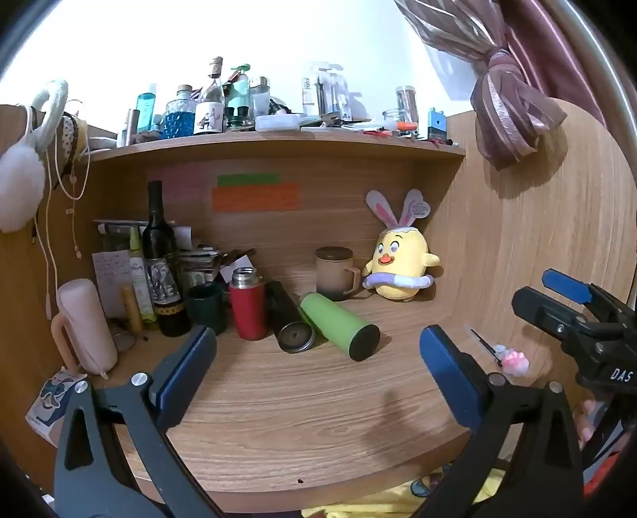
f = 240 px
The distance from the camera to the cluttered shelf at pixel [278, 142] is 36 cm.
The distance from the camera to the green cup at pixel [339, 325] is 38 cm.
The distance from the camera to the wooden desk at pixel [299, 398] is 29 cm.
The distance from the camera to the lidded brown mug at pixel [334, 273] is 56 cm.
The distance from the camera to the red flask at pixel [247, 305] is 40 cm.
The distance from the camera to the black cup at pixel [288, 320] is 39 cm.
